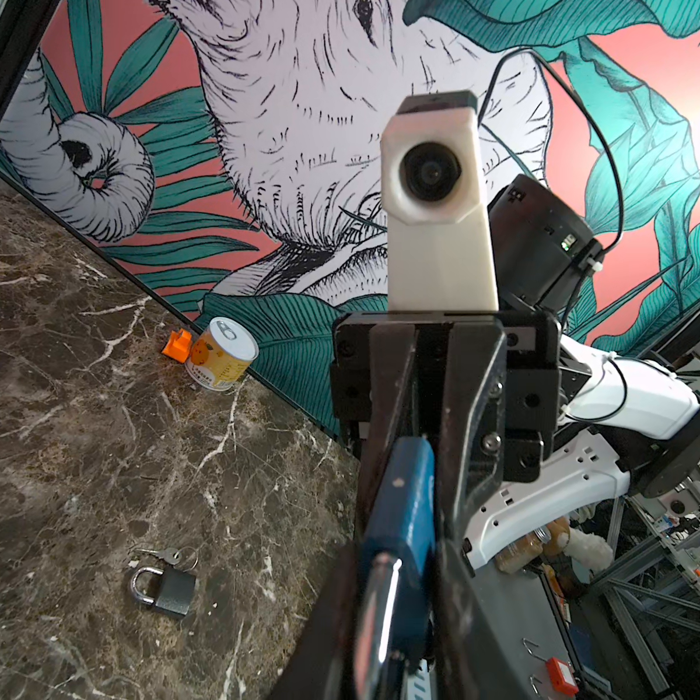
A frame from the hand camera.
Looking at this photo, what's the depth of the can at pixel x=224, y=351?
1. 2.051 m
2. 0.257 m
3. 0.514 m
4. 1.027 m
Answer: 3
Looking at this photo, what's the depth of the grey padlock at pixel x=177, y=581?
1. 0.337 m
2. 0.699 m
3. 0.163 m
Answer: 1
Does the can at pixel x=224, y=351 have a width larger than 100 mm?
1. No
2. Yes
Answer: 1
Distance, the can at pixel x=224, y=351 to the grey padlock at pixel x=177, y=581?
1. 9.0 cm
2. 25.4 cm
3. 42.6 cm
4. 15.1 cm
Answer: 2
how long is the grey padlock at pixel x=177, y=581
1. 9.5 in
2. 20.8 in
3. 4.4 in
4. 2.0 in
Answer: 4
